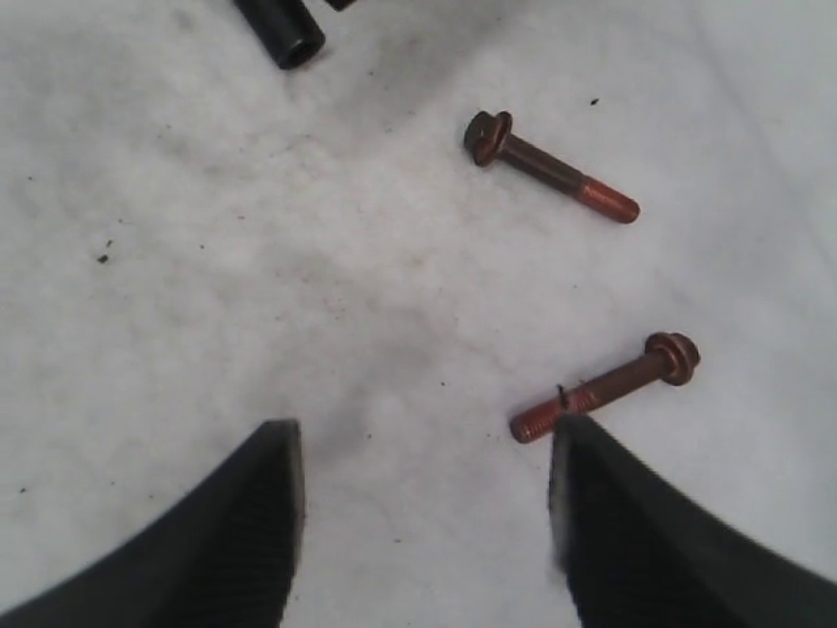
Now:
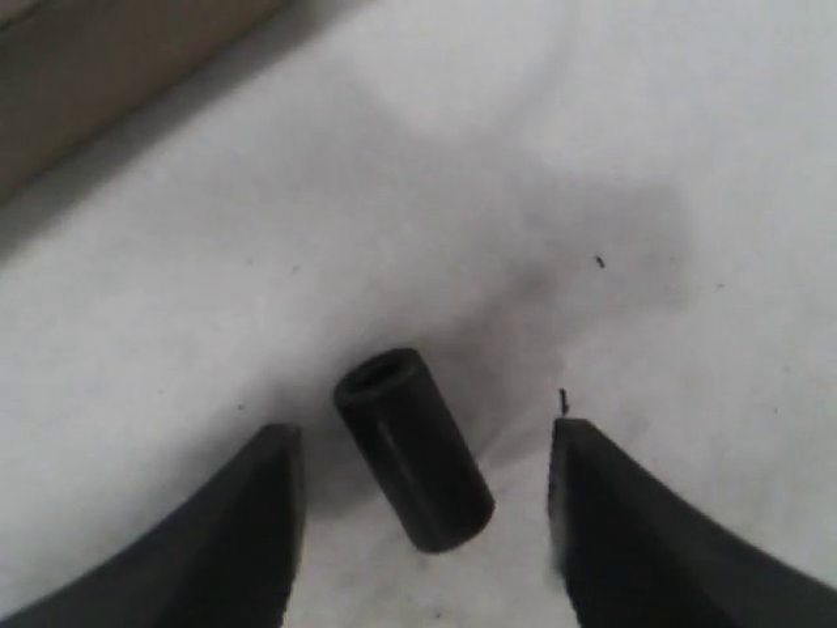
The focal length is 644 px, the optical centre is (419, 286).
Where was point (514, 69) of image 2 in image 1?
out of view
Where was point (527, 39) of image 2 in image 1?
out of view
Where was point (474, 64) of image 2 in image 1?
out of view
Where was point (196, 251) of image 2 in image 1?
out of view
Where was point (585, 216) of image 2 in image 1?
out of view
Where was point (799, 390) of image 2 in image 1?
[528, 41]
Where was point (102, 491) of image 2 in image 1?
[77, 33]
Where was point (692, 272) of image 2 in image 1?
out of view
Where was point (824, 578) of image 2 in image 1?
[583, 162]
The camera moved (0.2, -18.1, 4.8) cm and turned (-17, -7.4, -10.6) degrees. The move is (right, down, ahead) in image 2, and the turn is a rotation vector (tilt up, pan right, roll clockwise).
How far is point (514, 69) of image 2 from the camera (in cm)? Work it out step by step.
Same point in image 1: out of view, so can't triangulate
Estimated depth ≈ 13.6 cm
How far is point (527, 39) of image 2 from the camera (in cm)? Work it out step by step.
Same point in image 1: out of view, so can't triangulate
Estimated depth ≈ 13.6 cm
